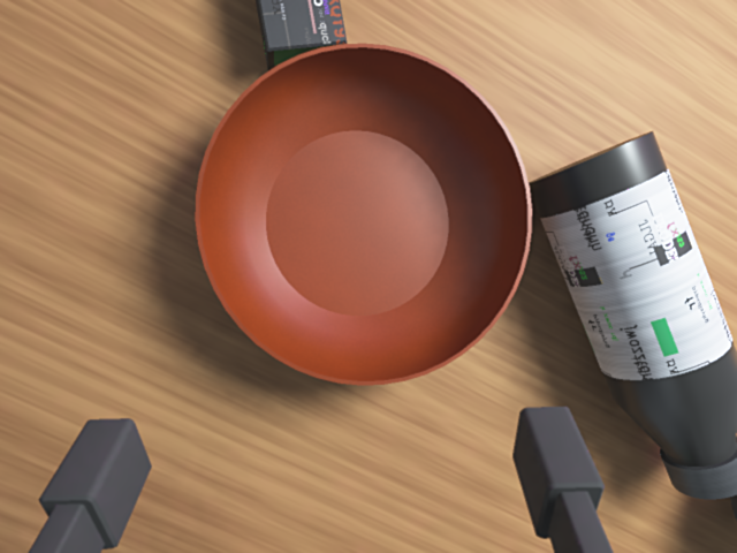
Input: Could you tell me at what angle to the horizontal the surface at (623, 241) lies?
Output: around 31 deg
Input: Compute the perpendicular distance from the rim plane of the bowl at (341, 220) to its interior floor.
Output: around 1.2 inches
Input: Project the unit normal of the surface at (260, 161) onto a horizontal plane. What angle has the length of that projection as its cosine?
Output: around 55 deg
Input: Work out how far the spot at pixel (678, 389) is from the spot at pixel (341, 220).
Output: around 5.5 inches
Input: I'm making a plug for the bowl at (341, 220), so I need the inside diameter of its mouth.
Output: around 4.6 inches
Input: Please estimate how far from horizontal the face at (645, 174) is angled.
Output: around 5 deg
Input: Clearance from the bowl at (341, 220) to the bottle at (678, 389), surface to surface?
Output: around 0.3 inches
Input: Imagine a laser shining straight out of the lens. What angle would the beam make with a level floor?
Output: around 80 deg
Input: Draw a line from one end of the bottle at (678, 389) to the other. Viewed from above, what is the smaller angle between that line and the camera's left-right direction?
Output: around 66 deg
